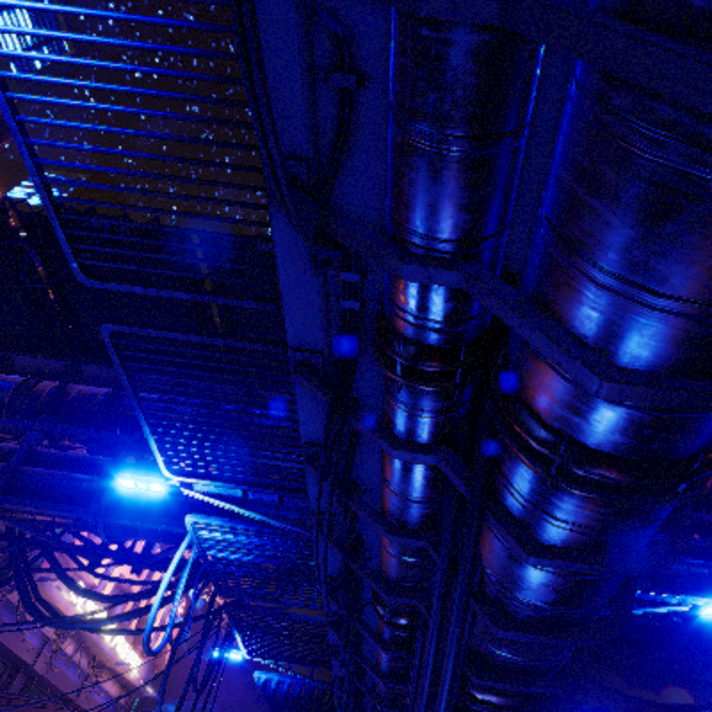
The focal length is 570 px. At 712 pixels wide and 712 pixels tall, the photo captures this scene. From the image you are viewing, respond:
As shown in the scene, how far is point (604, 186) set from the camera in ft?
9.03

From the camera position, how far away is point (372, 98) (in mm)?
4262

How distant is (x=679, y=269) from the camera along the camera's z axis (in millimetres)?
2638

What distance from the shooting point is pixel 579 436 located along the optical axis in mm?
3608

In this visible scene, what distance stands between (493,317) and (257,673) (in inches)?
529

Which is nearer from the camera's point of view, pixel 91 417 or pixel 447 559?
pixel 447 559

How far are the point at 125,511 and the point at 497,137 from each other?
1325 centimetres

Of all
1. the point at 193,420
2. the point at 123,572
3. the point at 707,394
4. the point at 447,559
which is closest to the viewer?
the point at 707,394

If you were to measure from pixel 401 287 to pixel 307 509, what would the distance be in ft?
33.4

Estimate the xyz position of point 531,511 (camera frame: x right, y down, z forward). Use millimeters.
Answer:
(1430, 1266, 4364)

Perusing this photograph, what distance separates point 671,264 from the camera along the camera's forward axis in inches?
104

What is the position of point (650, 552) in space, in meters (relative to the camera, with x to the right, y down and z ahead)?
(2.40, 1.60, 4.23)

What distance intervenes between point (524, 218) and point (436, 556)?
3.59 meters

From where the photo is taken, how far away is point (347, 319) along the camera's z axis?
560 cm

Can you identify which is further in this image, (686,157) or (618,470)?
(618,470)

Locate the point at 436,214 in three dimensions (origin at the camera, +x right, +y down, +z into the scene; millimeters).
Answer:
(539, -883, 3667)

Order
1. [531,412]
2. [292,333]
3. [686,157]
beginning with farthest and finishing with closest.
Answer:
[292,333] > [531,412] > [686,157]

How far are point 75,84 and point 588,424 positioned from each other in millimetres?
4688

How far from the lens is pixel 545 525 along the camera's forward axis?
433cm

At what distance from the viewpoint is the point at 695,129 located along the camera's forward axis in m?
2.31

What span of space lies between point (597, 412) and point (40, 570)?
1468cm

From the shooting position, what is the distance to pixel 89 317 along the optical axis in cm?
1654

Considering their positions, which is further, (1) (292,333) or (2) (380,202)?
(1) (292,333)
